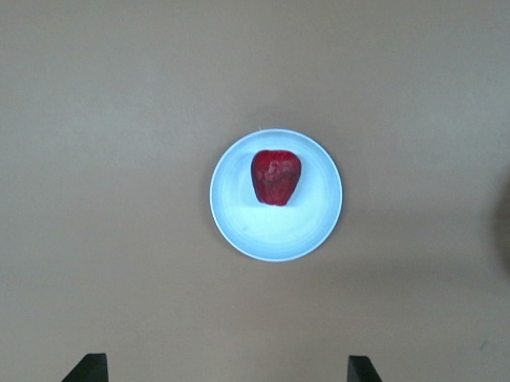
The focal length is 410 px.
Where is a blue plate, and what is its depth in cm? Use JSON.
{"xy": [267, 232], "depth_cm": 64.3}
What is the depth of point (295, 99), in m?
0.613
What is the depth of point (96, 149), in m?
0.637
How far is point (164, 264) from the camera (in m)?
0.661
